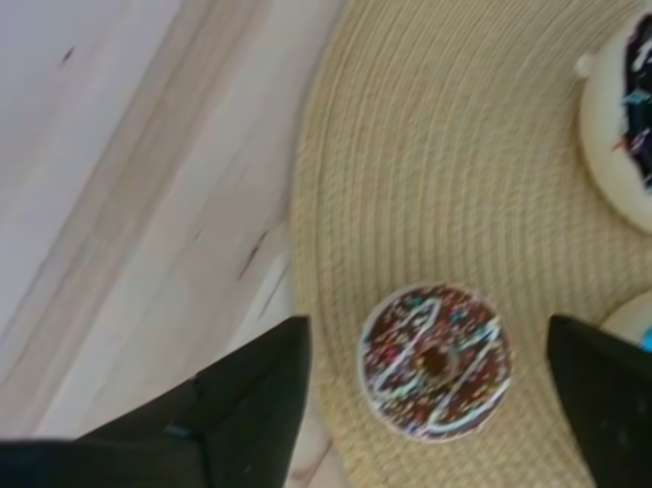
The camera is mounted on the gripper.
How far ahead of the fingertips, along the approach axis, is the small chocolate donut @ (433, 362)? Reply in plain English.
Depth-wise, along the approach, the small chocolate donut @ (433, 362) lies in front of the fingers by 1.0in.
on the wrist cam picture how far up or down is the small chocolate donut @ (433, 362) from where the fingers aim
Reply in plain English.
Looking through the wrist camera, the vertical separation between the gripper's forward line and the small chocolate donut @ (433, 362) is 0.9in down.
